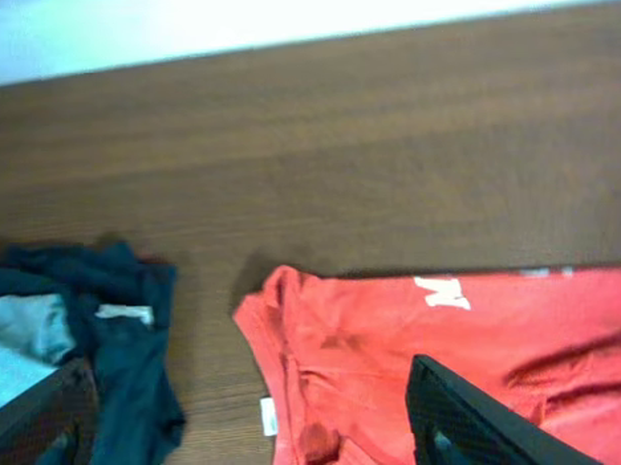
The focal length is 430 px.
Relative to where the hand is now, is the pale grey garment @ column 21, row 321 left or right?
left
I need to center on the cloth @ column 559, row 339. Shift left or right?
right
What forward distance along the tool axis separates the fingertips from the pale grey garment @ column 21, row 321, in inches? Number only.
9.5
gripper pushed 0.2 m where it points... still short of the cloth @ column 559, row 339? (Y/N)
Y.
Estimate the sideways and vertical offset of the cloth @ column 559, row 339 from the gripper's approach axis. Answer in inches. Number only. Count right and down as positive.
11.3, 7.9
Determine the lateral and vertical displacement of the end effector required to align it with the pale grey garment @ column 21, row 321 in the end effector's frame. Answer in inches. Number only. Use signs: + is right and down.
-8.3, 6.9
